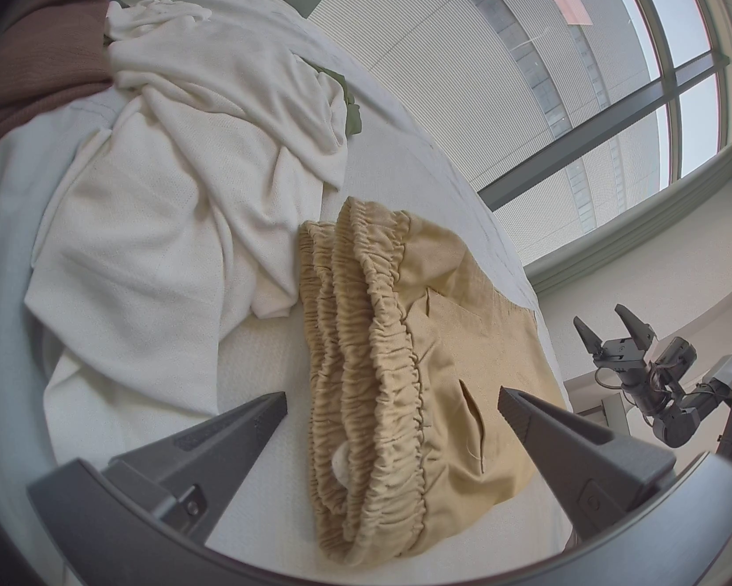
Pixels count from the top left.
Q1. Of pixel 423,189 and pixel 470,265, which lies nearer to the camera?
A. pixel 423,189 B. pixel 470,265
A1. B.

Q2. How far from the camera would you say pixel 401,421 is?
A. 7cm B. 12cm
A2. A.

Q3. Pixel 262,182 vs pixel 353,94: is the first one nearer the camera?
A. No B. Yes
A3. B.

